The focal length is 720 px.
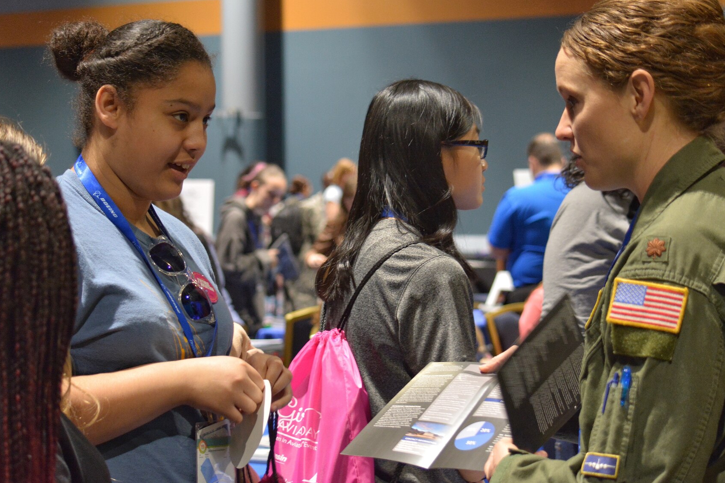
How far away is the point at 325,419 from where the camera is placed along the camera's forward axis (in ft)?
4.78

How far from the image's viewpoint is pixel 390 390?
152 centimetres

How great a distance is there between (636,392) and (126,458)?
2.53ft

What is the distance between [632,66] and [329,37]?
8760 mm

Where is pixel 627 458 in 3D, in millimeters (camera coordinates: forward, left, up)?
(908, -339, -277)

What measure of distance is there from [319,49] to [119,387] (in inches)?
347

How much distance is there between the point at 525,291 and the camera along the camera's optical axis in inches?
162

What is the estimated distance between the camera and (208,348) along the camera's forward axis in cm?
128

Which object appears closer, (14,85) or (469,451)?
(469,451)

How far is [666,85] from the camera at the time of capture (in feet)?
3.33

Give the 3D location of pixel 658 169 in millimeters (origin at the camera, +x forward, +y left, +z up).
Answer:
(1050, -435, 106)

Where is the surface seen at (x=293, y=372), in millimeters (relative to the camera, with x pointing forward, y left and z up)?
(1544, 149, -282)

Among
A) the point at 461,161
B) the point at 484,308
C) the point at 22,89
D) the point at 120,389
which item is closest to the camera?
the point at 120,389

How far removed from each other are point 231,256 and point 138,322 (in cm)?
441

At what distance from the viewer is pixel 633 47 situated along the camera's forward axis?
101 centimetres

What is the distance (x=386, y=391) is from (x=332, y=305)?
0.81ft

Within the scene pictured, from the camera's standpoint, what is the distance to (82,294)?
1106 millimetres

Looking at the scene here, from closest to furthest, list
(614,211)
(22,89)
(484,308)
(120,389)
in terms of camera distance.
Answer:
(120,389) < (614,211) < (484,308) < (22,89)

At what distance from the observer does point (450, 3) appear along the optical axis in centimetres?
889

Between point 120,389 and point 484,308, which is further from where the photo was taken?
point 484,308

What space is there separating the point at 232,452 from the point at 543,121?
8.02 meters

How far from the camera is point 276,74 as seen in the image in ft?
31.6

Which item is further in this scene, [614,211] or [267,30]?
[267,30]
